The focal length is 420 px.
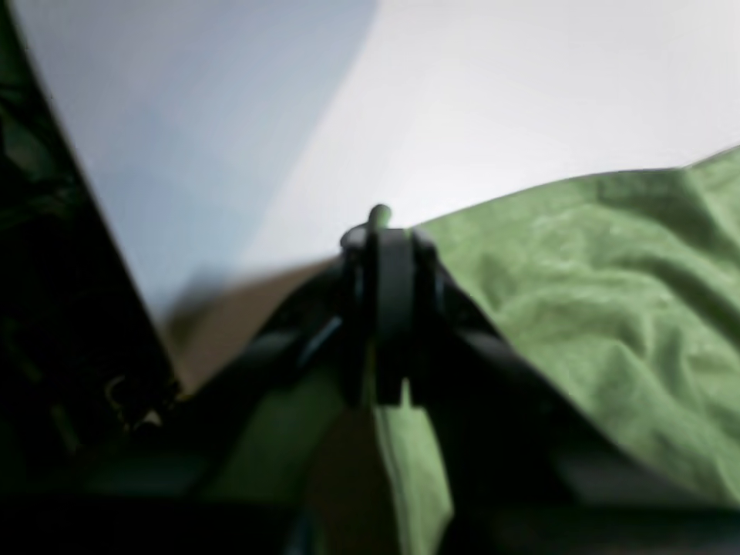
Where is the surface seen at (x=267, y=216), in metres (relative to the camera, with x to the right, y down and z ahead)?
(-0.046, -0.027, 0.189)

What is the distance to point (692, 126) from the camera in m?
0.313

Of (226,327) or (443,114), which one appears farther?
(443,114)

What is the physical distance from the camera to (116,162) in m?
0.174

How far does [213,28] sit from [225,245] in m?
0.109

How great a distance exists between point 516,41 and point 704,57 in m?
0.199

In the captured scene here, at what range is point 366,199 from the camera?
207mm

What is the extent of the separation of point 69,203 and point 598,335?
0.943 meters

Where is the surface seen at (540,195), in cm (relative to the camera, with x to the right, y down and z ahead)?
(10.0, -4.8, 24.3)

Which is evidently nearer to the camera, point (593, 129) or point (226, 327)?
point (226, 327)

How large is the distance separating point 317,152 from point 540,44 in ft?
0.607

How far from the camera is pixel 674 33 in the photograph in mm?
335

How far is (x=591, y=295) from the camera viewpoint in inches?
8.88

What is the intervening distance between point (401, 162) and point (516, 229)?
73mm

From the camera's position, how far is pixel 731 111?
1.106 feet

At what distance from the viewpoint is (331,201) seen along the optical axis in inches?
7.92

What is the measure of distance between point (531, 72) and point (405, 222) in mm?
148

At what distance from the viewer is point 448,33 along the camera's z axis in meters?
0.253

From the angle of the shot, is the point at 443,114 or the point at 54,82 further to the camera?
the point at 443,114

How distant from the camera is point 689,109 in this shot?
317 mm

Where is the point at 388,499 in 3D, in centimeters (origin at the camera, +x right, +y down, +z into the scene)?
(0.7, 9.1, 17.1)
